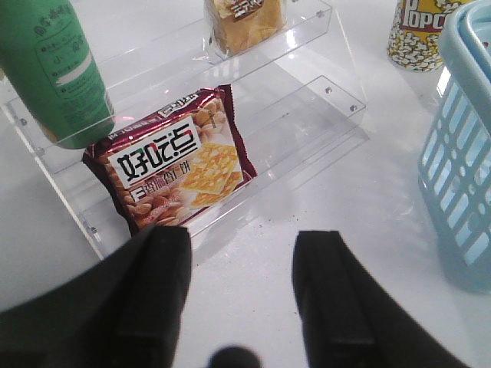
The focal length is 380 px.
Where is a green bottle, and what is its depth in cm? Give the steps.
Pixel: (54, 69)
Edge pixels: (12, 85), (91, 54)
Apparent span = √((91 - 12)² + (85 - 54)²) = 85 px
Physical span ≈ 6.3 cm
Depth = focal length × physical span / apparent span = 380 × 6.3 / 85 = 28.2 cm
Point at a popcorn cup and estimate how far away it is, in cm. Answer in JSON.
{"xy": [418, 34], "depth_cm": 50.8}
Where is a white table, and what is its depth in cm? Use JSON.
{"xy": [253, 254], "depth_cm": 38.3}
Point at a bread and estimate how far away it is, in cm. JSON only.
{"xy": [245, 23], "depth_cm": 38.1}
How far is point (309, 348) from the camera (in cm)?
8.8
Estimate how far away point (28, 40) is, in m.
0.254
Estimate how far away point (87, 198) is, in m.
0.426
